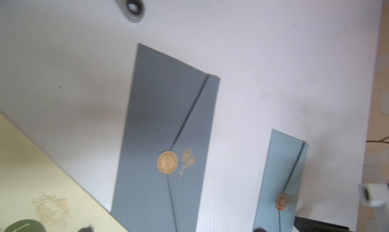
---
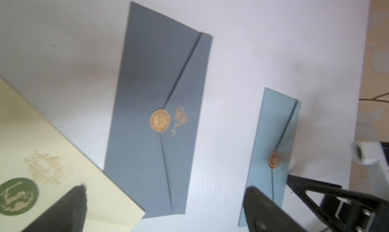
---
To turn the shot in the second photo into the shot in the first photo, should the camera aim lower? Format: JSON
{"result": "no"}
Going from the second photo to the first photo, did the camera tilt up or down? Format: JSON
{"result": "up"}
